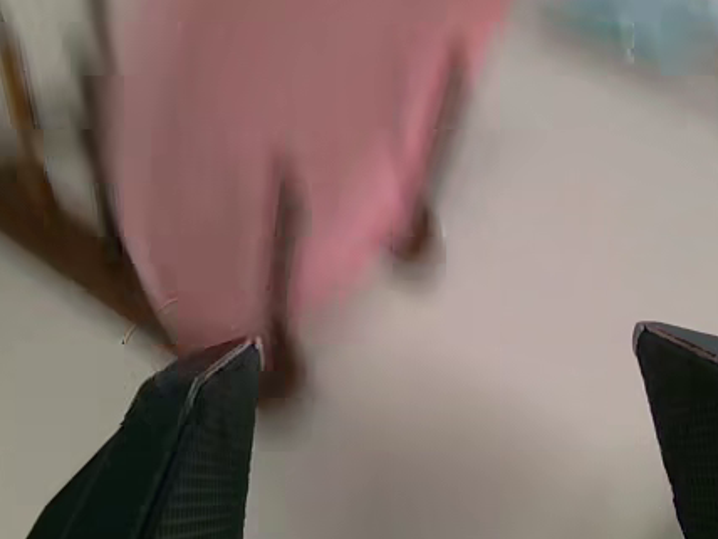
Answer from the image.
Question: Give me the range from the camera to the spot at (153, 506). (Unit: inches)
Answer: about 2.4 in

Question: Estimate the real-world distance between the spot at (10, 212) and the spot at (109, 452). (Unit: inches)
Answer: about 8.3 in

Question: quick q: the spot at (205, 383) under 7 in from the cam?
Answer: yes

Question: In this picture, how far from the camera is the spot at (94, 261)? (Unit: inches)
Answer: about 9.1 in

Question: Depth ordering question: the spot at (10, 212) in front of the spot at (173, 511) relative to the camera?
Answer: no

